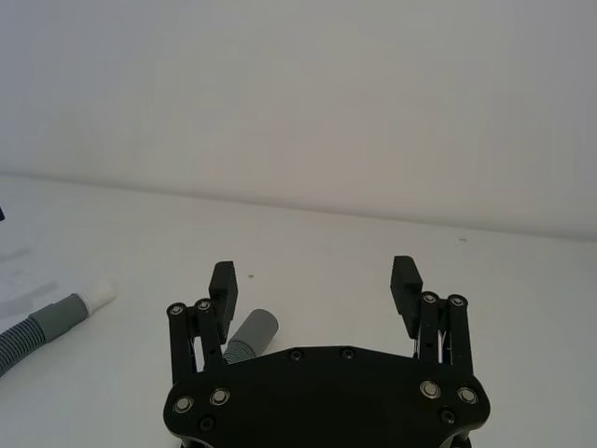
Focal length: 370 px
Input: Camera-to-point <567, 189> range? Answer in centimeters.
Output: 45.0
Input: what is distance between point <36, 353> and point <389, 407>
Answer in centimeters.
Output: 33.2
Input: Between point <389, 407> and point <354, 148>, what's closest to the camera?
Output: point <389, 407>
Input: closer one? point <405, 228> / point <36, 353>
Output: point <36, 353>
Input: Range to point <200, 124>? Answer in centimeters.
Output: 50.4
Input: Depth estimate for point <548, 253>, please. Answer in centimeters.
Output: 40.9
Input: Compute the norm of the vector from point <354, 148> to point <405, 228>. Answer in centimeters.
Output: 12.1
